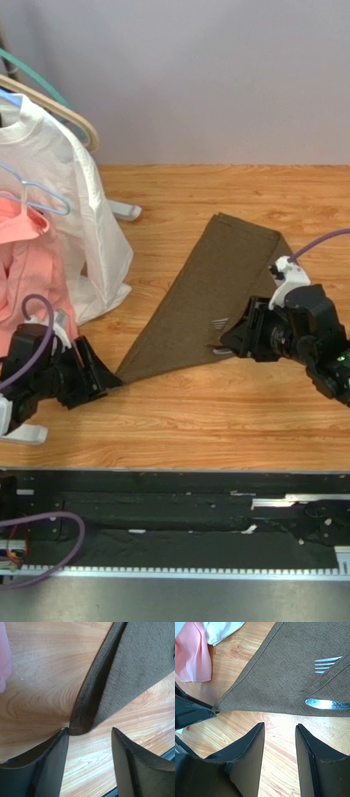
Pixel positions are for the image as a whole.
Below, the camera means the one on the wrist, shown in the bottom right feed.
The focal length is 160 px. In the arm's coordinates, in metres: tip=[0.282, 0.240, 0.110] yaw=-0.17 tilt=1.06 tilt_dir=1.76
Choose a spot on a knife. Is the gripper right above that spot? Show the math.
Knife: pixel (336, 704)
Where the gripper would land: (315, 724)
Gap right in the image ~ 0.032 m
Gap up in the image ~ 0.027 m
Image right, in the arm's axes = (cos(yaw), sin(yaw)) = (cos(-0.17), sin(-0.17)) = (0.986, -0.169)
Image up, in the arm's axes = (-sin(yaw), cos(yaw)) = (0.169, 0.986)
Move = gap right * image right + gap up * image up = 0.032 * (0.986, -0.169) + 0.027 * (0.169, 0.986) = (0.036, 0.021) m
New position = tip + move = (0.282, 0.240) + (0.036, 0.021) = (0.318, 0.261) m
Distance to move = sqrt(0.036**2 + 0.021**2) = 0.042 m
Lined up (within 0.02 m)? 0.042 >= 0.02, so no
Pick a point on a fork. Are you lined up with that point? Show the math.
Fork: pixel (326, 663)
Where the gripper would land: (315, 724)
Gap right in the image ~ 0.021 m
Gap up in the image ~ 0.084 m
Image right, in the arm's axes = (cos(yaw), sin(yaw)) = (cos(-0.17), sin(-0.17)) = (0.986, -0.169)
Image up, in the arm's axes = (-sin(yaw), cos(yaw)) = (0.169, 0.986)
Move = gap right * image right + gap up * image up = 0.021 * (0.986, -0.169) + 0.084 * (0.169, 0.986) = (0.035, 0.079) m
New position = tip + move = (0.282, 0.240) + (0.035, 0.079) = (0.317, 0.319) m
Distance to move = sqrt(0.035**2 + 0.079**2) = 0.086 m
Lined up (within 0.02 m)? 0.086 >= 0.02, so no
